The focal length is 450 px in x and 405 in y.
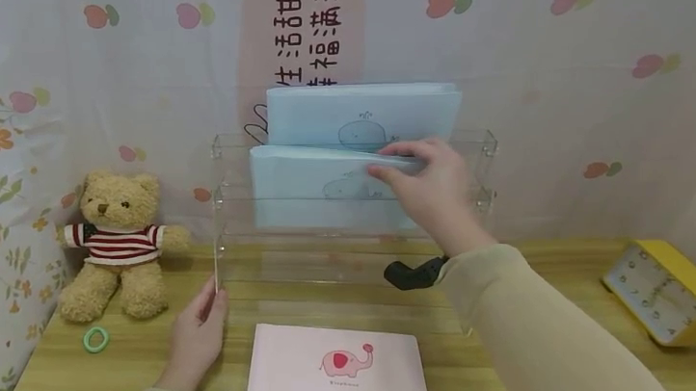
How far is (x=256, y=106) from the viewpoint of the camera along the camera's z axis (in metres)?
0.631

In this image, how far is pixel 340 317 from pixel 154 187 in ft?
1.242

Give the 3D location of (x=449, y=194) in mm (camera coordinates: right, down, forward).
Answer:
(101, -1, 510)

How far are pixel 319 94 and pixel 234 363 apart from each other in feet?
1.379

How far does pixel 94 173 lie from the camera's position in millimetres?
672

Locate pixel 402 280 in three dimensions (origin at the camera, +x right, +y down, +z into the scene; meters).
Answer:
(0.054, 0.098, 0.494)

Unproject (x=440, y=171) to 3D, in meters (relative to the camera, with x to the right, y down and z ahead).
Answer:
(0.094, -0.028, 0.524)

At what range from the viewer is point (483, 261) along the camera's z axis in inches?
17.75

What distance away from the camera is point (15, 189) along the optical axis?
0.543 metres

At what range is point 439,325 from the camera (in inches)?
27.65

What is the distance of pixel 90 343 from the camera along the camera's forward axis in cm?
59.6

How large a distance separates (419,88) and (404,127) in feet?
0.175

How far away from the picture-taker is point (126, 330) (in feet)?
2.079

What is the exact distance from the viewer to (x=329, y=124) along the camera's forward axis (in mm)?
584

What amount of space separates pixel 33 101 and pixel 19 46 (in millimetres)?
75

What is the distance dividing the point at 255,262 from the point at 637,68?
1.987ft

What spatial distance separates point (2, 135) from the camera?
50.1 cm

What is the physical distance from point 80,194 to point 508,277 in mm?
615
